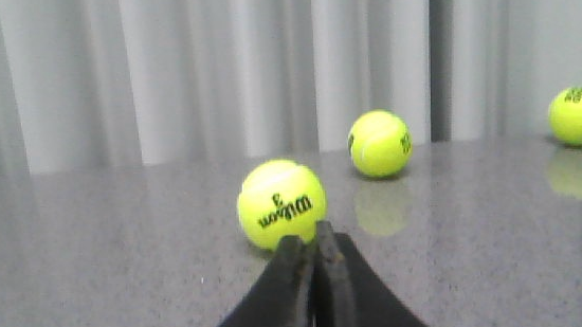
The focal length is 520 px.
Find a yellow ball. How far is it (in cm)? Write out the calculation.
Position in the image: (282, 202)
Edges: (238, 211), (324, 193)
Apparent span = √((324 - 238)² + (211 - 193)²) = 88 px
Actual span ≈ 6.6 cm
Depth = focal length × actual span / apparent span = 520 × 6.6 / 88 = 39.0 cm
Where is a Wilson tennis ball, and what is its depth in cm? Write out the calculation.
Position in the image: (380, 144)
Edges: (379, 110), (379, 177)
Apparent span = 177 - 110 = 67 px
Actual span ≈ 7.2 cm
Depth = focal length × actual span / apparent span = 520 × 7.2 / 67 = 55.9 cm
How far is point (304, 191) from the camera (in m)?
0.38
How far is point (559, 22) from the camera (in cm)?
65.7
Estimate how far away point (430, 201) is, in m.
0.48
